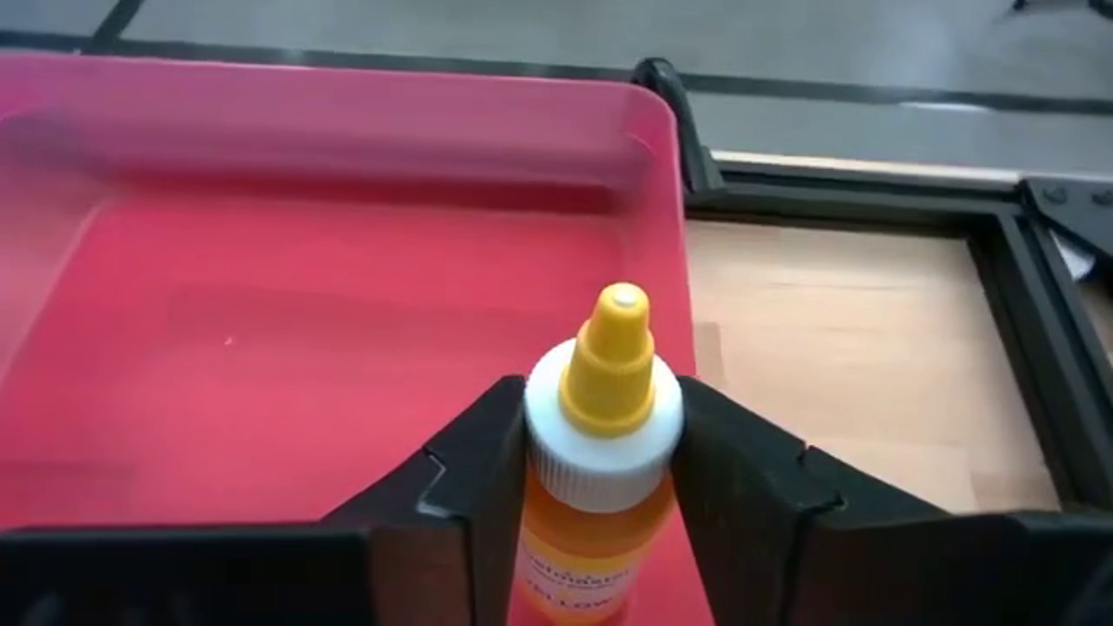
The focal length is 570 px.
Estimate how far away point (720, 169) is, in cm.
24.8
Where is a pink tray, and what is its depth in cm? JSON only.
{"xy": [310, 244], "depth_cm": 24.4}
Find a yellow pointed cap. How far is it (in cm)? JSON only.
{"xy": [609, 374], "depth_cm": 8.6}
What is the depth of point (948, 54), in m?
1.697
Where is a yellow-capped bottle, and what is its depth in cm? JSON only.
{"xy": [604, 407], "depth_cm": 8.9}
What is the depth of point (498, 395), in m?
0.097
